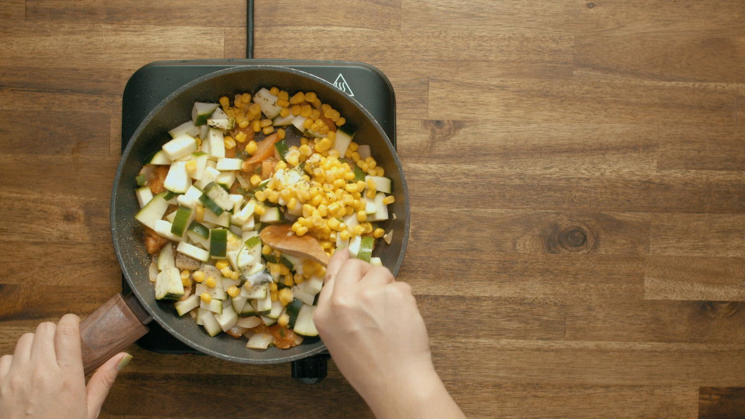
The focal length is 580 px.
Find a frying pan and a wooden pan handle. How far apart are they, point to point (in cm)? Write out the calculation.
Frying pan: pixel (130, 231), depth ≈ 57.5 cm
Wooden pan handle: pixel (112, 329), depth ≈ 52.5 cm
Offset across the image ≈ 8.7 cm
Depth offset = 57.5 − 52.5 = 5.0 cm
Straight-line distance = √(offset across the image² + depth offset²) = √(8.7² + 5.0²) = 10.0 cm
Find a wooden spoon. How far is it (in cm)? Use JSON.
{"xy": [294, 243], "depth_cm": 56.2}
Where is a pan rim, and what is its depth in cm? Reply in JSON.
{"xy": [114, 210], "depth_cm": 52.7}
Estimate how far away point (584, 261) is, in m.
0.668
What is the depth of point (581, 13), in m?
0.664
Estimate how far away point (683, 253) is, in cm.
67.4
